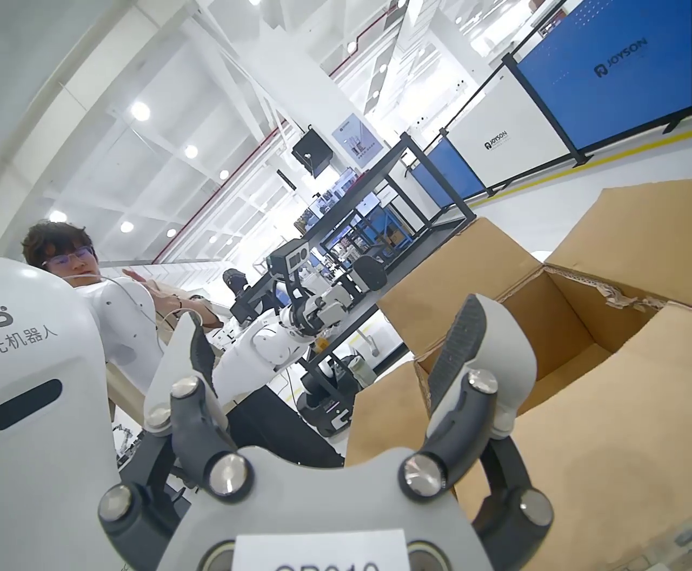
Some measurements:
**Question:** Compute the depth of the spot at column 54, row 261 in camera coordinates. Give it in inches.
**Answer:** Approx. 33 inches.

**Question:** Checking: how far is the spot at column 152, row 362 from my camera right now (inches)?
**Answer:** Approx. 20 inches.

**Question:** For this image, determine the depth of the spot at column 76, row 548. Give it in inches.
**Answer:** Approx. 10 inches.

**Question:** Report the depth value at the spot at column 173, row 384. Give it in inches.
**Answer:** Approx. 3 inches.

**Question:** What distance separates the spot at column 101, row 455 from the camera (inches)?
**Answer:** Approx. 12 inches.

